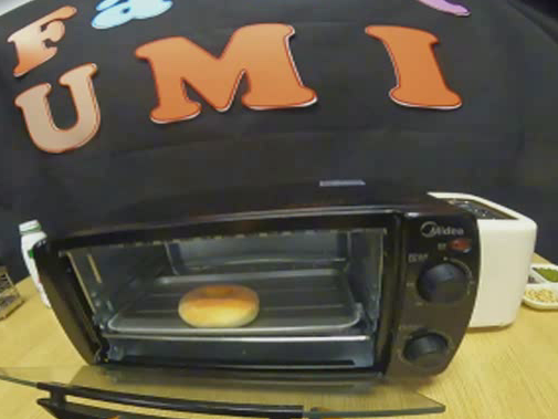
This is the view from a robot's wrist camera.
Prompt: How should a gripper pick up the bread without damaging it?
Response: Grip it lightly by its sides so the soft bread isn't squashed.

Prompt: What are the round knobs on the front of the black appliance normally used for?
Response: They are turned to adjust the appliance's settings.

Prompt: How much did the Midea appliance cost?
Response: Can't tell from the photo.

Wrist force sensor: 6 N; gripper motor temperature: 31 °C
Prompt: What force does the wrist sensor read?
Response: 6 N

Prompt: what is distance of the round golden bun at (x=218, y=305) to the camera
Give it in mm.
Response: about 298 mm

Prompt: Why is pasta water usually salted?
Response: Salting the water seasons the pasta as it cooks.

